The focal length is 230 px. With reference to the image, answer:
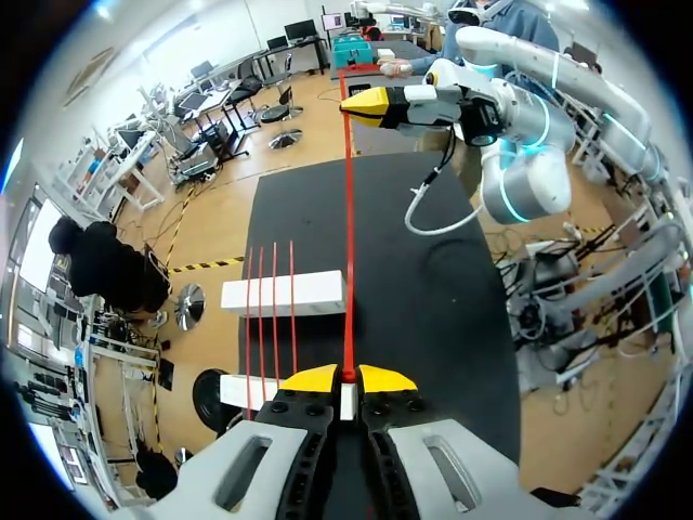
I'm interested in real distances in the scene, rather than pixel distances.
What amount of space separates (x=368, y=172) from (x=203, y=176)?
2.32 meters

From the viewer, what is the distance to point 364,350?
0.49 meters

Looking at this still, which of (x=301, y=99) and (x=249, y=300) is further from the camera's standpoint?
(x=301, y=99)

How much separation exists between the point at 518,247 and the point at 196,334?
7.990ft

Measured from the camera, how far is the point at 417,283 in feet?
1.76

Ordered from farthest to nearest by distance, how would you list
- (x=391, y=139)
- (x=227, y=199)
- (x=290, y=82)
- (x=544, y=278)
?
(x=290, y=82) > (x=227, y=199) > (x=391, y=139) > (x=544, y=278)

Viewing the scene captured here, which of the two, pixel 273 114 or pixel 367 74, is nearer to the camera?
pixel 367 74

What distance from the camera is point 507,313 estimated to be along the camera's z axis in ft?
1.56

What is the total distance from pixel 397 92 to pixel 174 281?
214.2cm

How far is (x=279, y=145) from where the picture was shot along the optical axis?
2098 mm

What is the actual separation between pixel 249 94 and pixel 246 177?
1.23m

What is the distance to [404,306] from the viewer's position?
1.708 feet

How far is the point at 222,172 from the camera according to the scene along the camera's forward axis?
2073 millimetres

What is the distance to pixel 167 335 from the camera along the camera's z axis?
137.7cm

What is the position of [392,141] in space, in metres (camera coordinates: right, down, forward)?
(0.323, -1.008, 1.608)

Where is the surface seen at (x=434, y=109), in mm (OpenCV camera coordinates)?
(88, -168, 190)

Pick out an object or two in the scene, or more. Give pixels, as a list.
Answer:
- red tape [350,217]

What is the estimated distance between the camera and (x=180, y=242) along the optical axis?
1.75 meters
